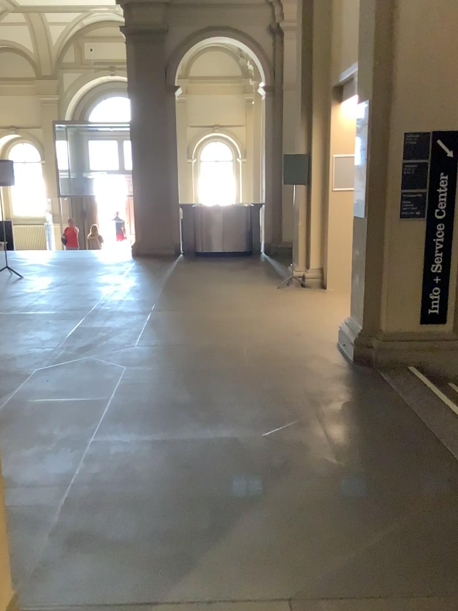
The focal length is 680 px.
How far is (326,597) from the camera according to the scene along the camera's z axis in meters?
2.44

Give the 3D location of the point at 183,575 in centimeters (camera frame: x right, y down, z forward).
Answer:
(-18, 105, 260)

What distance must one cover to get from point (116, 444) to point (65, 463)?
0.35 meters

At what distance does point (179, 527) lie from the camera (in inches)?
117

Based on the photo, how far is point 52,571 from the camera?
2621mm

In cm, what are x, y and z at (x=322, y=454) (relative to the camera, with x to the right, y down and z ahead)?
(52, 83, 371)

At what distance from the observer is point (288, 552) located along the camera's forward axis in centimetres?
274

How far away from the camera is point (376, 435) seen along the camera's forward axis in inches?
157

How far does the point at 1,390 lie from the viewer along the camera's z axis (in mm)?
4850

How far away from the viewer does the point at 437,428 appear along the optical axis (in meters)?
4.07

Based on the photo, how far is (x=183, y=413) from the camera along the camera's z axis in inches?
173

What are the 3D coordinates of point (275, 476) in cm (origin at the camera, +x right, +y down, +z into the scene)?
(24, 88, 345)

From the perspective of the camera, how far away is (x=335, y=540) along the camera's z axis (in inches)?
111
